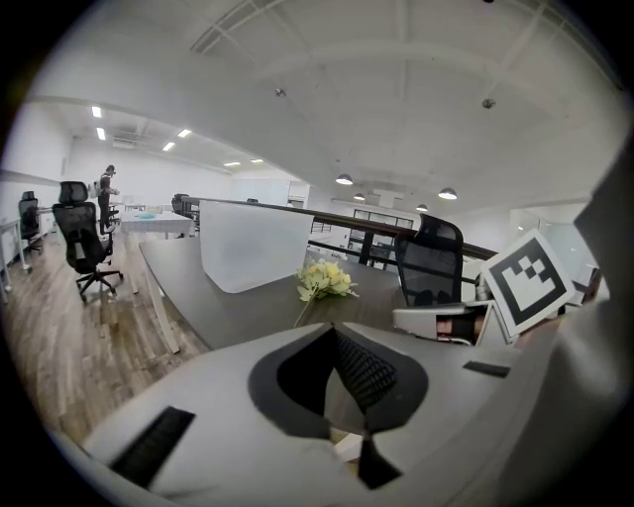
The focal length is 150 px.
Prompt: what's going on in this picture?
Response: it's a fisheye view from a gripper over a grey table in a bright white office, with pale yellow flowers, black mesh chairs and a black and white square marker in view.

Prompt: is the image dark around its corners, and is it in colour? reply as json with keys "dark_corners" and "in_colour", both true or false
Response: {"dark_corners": true, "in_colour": true}

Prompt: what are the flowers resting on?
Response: the flowers are on the dark grey table.

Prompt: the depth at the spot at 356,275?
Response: 2 ft

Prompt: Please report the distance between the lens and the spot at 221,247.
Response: 1 ft

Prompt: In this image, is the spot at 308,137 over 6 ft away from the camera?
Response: yes

